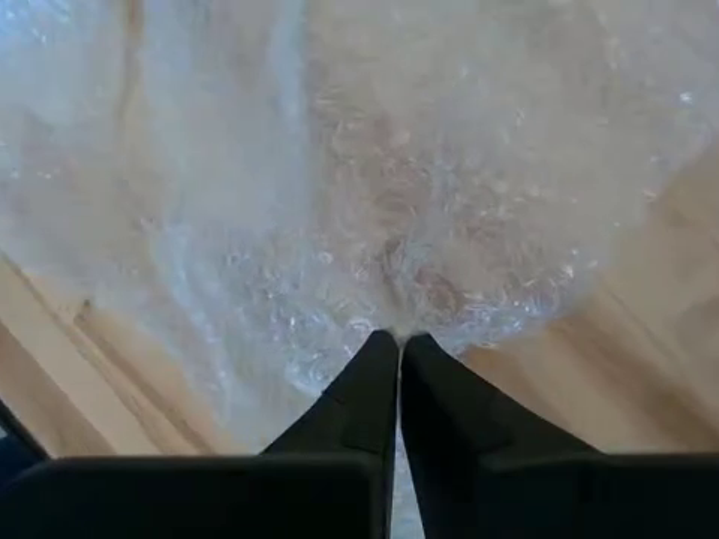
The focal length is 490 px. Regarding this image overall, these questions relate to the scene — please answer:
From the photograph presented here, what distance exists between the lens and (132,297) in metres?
0.305

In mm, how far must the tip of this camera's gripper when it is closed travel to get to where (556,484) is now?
68

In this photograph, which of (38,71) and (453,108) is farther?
(38,71)

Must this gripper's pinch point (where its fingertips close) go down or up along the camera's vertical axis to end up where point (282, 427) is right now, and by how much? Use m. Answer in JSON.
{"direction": "down", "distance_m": 0.075}

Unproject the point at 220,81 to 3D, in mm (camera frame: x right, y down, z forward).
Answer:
(-76, -103, 266)

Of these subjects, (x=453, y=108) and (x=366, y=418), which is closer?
(x=366, y=418)

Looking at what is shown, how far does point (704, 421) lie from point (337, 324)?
0.185 meters

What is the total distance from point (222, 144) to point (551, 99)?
0.172 meters

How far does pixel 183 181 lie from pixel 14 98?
132 millimetres

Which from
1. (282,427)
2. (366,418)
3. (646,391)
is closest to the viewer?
(366,418)

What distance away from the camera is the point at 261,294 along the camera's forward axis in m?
0.280

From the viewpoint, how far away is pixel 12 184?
0.317 meters

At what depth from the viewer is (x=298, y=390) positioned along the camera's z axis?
28.4cm

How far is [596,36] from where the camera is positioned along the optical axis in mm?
215

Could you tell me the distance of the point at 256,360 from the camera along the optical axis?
11.33 inches

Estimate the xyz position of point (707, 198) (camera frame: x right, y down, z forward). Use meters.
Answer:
(0.153, -0.031, 0.214)

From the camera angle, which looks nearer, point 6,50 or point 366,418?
point 366,418

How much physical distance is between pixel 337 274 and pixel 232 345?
8.1 centimetres

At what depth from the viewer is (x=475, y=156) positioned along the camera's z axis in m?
0.237

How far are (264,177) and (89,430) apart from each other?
0.220m

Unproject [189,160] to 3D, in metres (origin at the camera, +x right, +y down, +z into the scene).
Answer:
(-0.098, -0.062, 0.279)

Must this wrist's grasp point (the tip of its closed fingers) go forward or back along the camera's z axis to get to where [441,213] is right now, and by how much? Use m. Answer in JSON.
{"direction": "forward", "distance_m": 0.137}

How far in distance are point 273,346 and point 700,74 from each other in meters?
0.246

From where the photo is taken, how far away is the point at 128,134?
0.941ft

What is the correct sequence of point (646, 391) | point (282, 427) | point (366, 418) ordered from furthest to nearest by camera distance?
point (282, 427) → point (646, 391) → point (366, 418)

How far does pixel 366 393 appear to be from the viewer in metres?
0.074

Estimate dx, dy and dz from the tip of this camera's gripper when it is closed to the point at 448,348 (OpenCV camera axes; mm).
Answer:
(37, 22, 147)
